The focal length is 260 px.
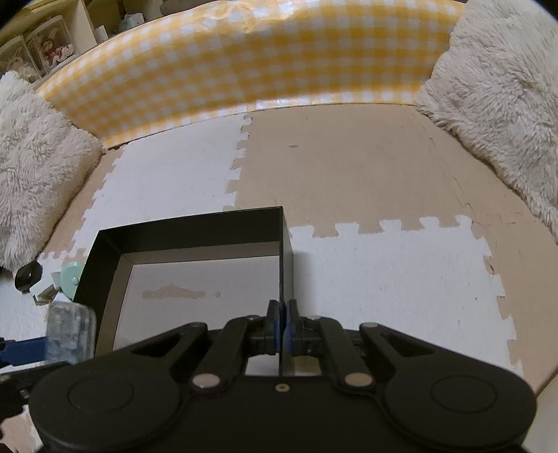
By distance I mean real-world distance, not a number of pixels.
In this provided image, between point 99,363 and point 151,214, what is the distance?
0.306 metres

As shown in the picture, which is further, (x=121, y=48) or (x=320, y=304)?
(x=121, y=48)

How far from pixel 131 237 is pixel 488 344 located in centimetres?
34.5

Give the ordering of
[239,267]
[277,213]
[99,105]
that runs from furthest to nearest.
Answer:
[99,105]
[239,267]
[277,213]

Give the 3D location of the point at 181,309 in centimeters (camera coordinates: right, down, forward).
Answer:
(-10.0, 6.6, 23.0)

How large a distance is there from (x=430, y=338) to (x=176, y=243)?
0.239m

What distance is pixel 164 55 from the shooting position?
0.306 metres

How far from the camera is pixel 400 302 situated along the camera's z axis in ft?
0.680

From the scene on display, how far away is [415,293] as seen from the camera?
8.23 inches

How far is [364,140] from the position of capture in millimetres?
342

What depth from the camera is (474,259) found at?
216 mm

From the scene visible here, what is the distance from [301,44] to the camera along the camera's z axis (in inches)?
12.36

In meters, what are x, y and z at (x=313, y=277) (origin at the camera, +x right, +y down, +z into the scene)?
(0.026, 0.033, 0.235)

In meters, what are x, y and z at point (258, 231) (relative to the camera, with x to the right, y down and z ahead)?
(-0.021, -0.008, 0.207)

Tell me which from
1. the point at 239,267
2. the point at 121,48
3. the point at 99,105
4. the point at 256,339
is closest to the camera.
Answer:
the point at 256,339

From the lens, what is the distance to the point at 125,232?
0.685 feet

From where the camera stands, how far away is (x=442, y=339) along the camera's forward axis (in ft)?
0.593

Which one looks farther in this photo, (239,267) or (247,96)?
(247,96)

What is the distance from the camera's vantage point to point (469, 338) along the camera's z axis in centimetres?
17.4

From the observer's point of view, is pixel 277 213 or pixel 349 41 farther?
pixel 349 41

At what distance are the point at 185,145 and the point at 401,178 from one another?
0.346 metres

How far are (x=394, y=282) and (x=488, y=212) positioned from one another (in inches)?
6.59

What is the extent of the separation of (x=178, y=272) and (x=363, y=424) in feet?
0.813
